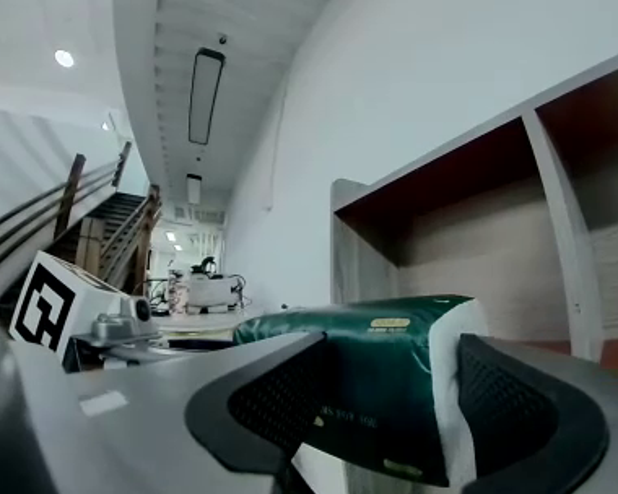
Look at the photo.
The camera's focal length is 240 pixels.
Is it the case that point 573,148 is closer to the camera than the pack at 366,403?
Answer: No.
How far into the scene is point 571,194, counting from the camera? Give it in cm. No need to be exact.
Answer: 12 cm.
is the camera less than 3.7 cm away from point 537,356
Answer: No.
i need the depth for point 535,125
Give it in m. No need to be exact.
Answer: 0.11 m.
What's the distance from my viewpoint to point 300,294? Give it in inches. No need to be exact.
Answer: 35 in.
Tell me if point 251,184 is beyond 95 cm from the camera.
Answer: Yes.
